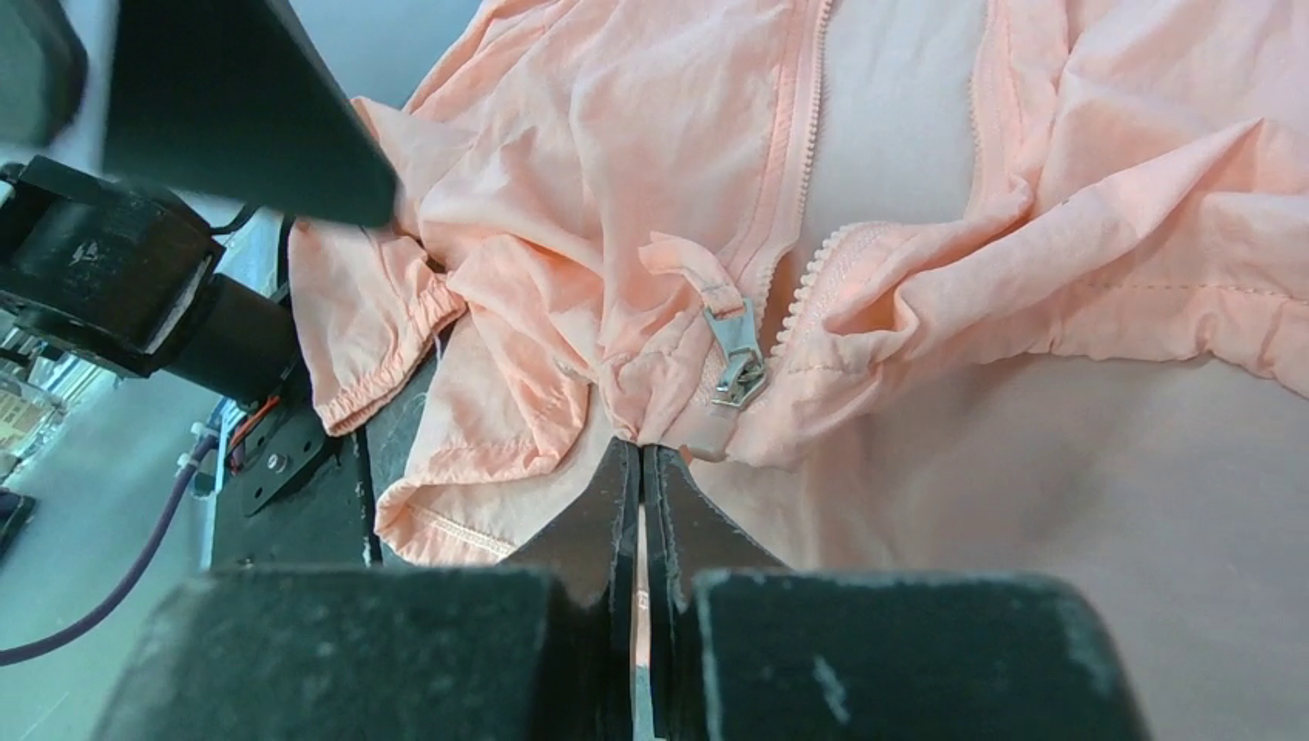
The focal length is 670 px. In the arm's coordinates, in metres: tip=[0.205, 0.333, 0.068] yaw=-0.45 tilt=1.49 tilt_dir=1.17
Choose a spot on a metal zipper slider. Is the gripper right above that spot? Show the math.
Metal zipper slider: at (735, 358)
Spot straight below the gripper: (644, 448)
Offset right in the picture ≈ 0.027 m
Offset up in the picture ≈ 0.009 m
Picture right, in the arm's axes = (cos(yaw), sin(yaw)) = (cos(-0.45), sin(-0.45)) = (0.900, -0.435)
Picture up, in the arm's axes = (-sin(yaw), cos(yaw)) = (0.435, 0.900)
Move = offset right × picture right + offset up × picture up = 0.027 × (0.900, -0.435) + 0.009 × (0.435, 0.900) = (0.028, -0.004) m
Goal = tip + move = (0.205, 0.333) + (0.028, -0.004) = (0.233, 0.329) m
Distance to move = √(0.028² + (-0.004)²) = 0.028 m
Lined up (within 0.02 m)? 0.028 ≥ 0.02, so no
